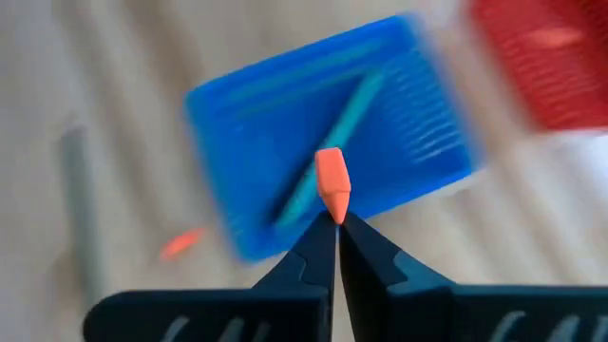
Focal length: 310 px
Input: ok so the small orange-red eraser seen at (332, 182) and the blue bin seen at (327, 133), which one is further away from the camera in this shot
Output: blue bin
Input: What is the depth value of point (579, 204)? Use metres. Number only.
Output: 0.242
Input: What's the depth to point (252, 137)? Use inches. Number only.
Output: 9.5
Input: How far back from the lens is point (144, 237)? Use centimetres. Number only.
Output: 23.2
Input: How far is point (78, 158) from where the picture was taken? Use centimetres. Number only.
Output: 23.9
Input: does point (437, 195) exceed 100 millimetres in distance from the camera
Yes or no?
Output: yes
